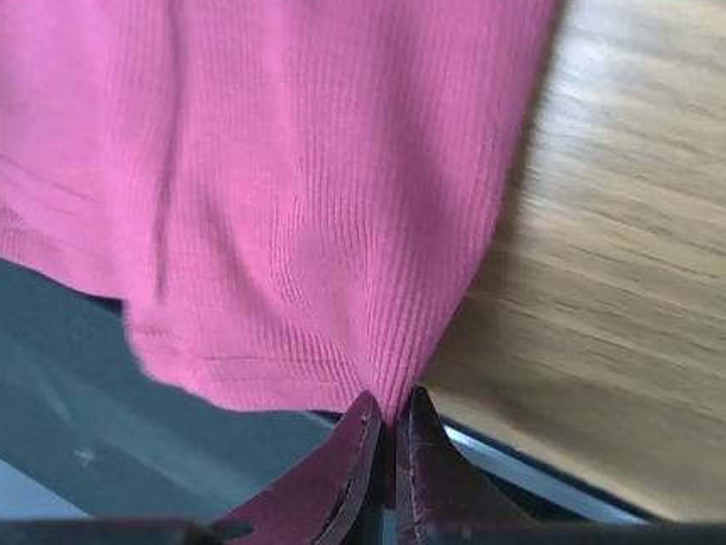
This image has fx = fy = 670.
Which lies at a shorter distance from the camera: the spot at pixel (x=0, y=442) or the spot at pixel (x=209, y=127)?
the spot at pixel (x=209, y=127)

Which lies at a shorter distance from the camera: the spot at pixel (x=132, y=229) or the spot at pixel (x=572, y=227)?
the spot at pixel (x=572, y=227)

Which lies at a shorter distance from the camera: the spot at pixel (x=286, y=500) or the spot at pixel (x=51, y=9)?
the spot at pixel (x=286, y=500)

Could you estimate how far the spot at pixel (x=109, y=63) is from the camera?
15.3 centimeters

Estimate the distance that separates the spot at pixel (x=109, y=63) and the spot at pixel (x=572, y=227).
10.6 centimeters

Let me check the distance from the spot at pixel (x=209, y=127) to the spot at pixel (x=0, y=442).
24.3 centimeters

